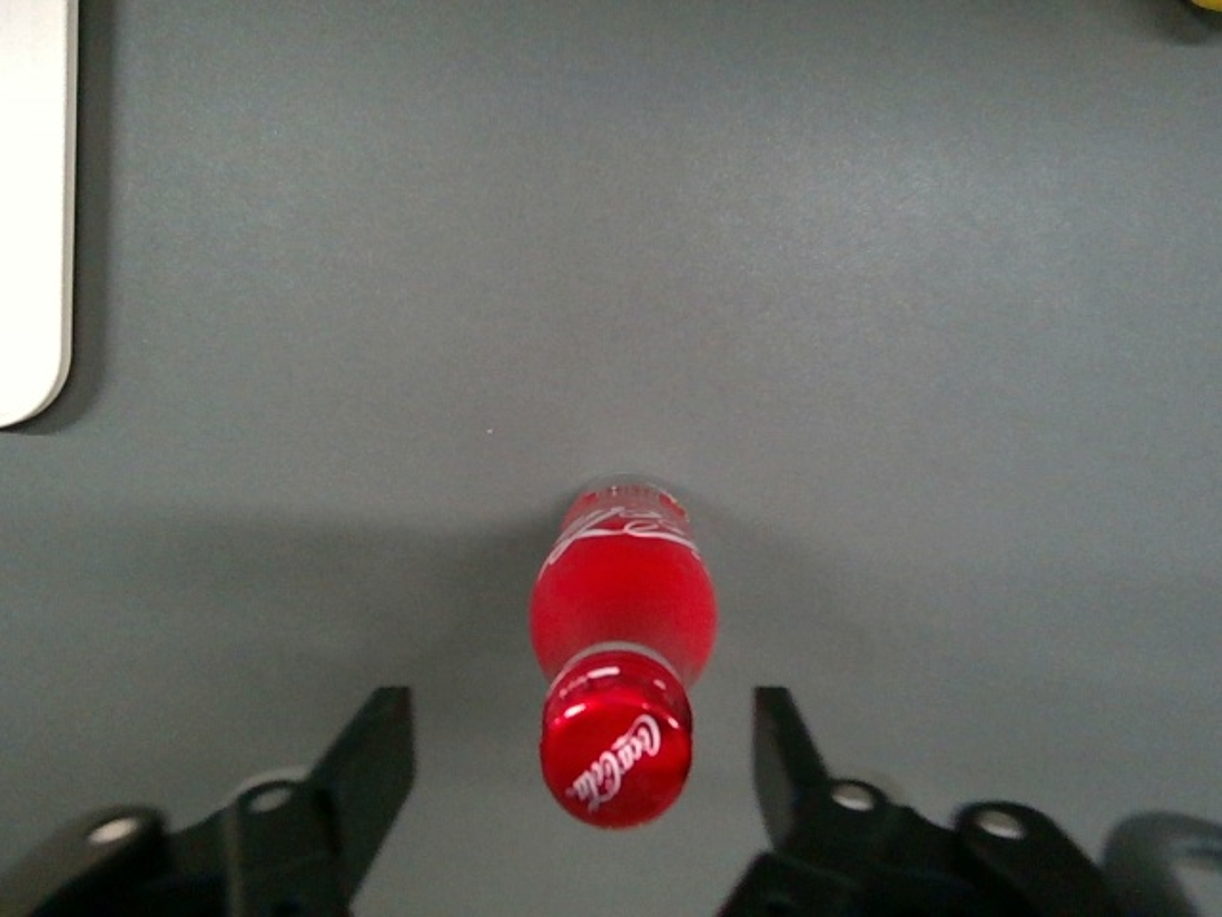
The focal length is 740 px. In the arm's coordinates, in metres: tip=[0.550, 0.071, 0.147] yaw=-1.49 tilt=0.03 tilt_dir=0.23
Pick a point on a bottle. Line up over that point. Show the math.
Bottle: pixel (615, 633)
Going straight down, the gripper lands at: (573, 712)
Gap right in the picture ≈ 0.008 m
Gap up in the picture ≈ 0.013 m
Picture right, in the arm's axes = (cos(yaw), sin(yaw)) = (cos(-1.49), sin(-1.49)) = (0.081, -0.997)
Picture up, in the arm's axes = (-sin(yaw), cos(yaw)) = (0.997, 0.081)
Move = gap right × picture right + gap up × picture up = 0.008 × (0.081, -0.997) + 0.013 × (0.997, 0.081) = (0.014, -0.007) m
Goal = tip + move = (0.550, 0.071) + (0.014, -0.007) = (0.564, 0.064) m
Distance to move = √(0.014² + (-0.007)²) = 0.016 m
Already lined up (within 0.02 m)? 0.016 < 0.02, so yes
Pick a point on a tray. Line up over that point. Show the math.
Tray: pixel (29, 213)
Going straight down, the gripper lands at: (573, 712)
Gap right in the picture ≈ -0.228 m
Gap up in the picture ≈ 0.144 m
Picture right, in the arm's axes = (cos(yaw), sin(yaw)) = (cos(-1.49), sin(-1.49)) = (0.081, -0.997)
Picture up, in the arm's axes = (-sin(yaw), cos(yaw)) = (0.997, 0.081)
Move = gap right × picture right + gap up × picture up = -0.228 × (0.081, -0.997) + 0.144 × (0.997, 0.081) = (0.125, 0.239) m
Goal = tip + move = (0.550, 0.071) + (0.125, 0.239) = (0.675, 0.310) m
Distance to move = √(0.125² + 0.239²) = 0.270 m
Already lined up (within 0.02 m)? 0.270 ≥ 0.02, so no
